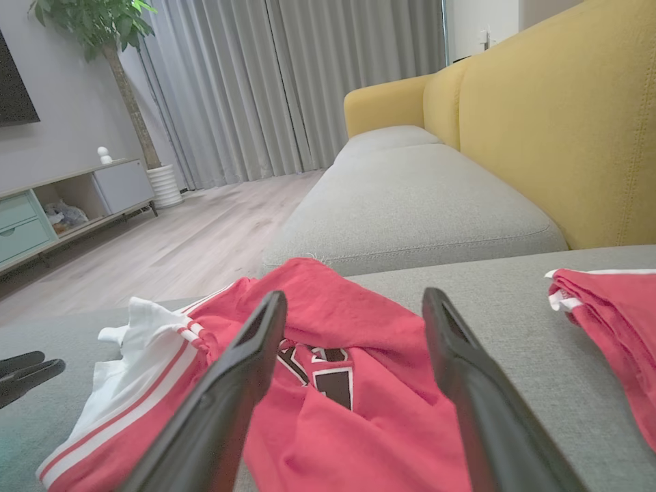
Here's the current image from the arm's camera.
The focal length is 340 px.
Could you estimate how far the pale grey wall seen at (62, 124) is from the camera?
2.64 m

is the mustard-yellow upholstered backrest seen at (630, 137) nearer to camera compared to the long low pale-green cabinet seen at (1, 232)
True or false?
True

From where this photo was taken, how far away is the slim-trunked leafy tree seen at (125, 88)?
3.05 m

